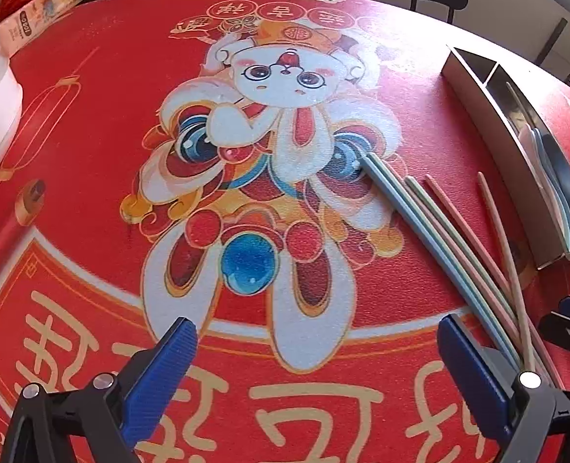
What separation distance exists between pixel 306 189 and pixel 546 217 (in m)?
0.197

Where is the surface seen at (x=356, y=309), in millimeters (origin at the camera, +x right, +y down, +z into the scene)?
(42, 46, 170)

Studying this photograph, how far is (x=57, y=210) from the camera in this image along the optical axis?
18.7cm

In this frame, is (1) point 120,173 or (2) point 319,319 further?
(1) point 120,173

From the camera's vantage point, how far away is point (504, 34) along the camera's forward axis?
0.854m

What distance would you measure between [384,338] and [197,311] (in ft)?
0.364

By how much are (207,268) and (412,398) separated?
146 mm

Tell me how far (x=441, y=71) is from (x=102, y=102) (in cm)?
39.3

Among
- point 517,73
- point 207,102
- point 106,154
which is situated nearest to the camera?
point 106,154

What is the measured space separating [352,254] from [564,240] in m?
0.172

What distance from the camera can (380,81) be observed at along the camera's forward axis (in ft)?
0.908

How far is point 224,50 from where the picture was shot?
286 mm

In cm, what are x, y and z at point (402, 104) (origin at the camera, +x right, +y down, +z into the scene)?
(11.4, -12.7, 26.2)

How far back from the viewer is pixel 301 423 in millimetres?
139

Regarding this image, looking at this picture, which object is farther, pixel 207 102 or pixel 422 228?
pixel 207 102

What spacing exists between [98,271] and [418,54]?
0.423 metres

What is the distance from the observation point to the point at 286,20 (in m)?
0.332

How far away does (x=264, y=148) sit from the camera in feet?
0.726

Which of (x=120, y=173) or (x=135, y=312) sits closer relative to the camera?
(x=135, y=312)

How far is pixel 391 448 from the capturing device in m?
0.131

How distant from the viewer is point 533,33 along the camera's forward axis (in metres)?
0.778

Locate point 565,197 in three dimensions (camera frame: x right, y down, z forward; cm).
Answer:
(29.0, -3.7, 20.8)

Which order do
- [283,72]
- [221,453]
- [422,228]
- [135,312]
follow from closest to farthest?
[221,453] < [135,312] < [422,228] < [283,72]
